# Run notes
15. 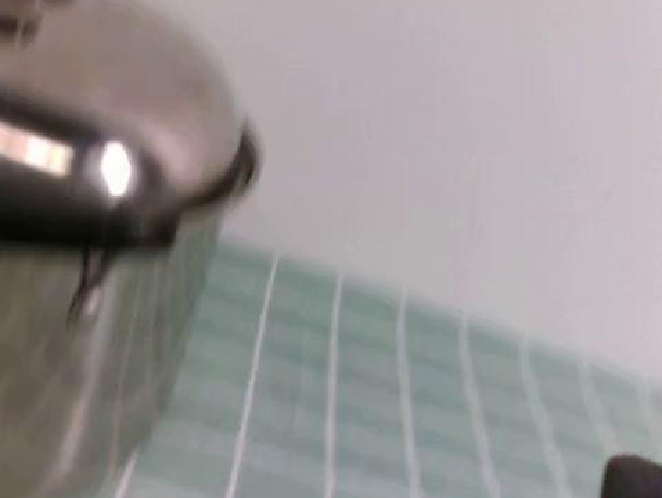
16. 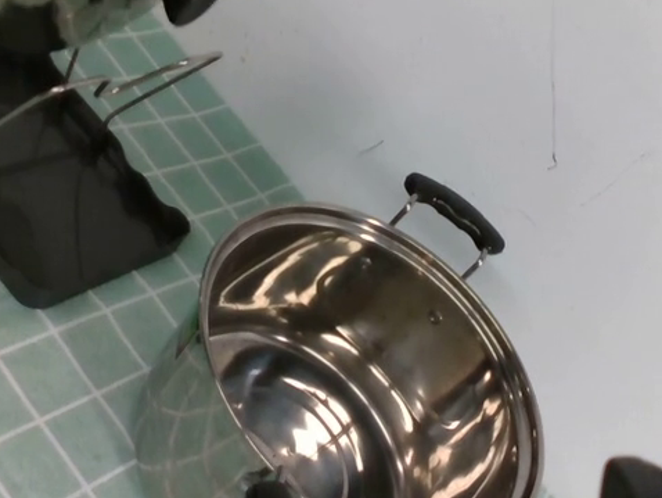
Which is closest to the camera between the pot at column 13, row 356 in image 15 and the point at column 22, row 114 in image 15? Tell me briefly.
It looks like the point at column 22, row 114 in image 15 is nearer.
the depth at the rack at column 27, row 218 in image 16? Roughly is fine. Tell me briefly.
The depth is 0.55 m.
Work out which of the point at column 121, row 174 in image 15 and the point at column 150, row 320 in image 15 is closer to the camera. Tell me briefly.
Closer: the point at column 121, row 174 in image 15
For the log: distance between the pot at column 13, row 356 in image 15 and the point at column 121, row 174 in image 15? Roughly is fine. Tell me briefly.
Straight line: 0.08 m.
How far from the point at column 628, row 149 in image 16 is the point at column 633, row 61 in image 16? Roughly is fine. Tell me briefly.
About 0.05 m apart.
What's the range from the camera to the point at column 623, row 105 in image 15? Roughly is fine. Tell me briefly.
That's 0.55 m.
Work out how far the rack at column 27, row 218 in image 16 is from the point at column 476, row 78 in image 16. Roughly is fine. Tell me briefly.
Somewhere around 0.32 m.
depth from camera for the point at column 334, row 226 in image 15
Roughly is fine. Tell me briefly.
0.59 m, roughly.
